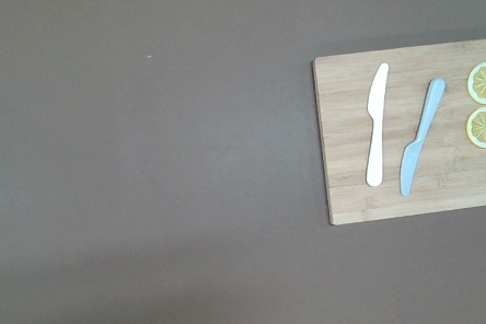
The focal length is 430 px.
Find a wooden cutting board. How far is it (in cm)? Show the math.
Location: (459, 175)
Edges: (424, 46), (442, 210)
Size in pixels = sqrt((442 - 424)**2 + (210 - 46)**2) = 165 px
Actual size ~ 23.7 cm
Distance = focal length * actual size / size in pixels = 430 * 23.7 / 165 = 61.8 cm
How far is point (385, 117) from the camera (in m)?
0.599
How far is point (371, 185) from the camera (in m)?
0.606
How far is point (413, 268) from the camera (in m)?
0.634
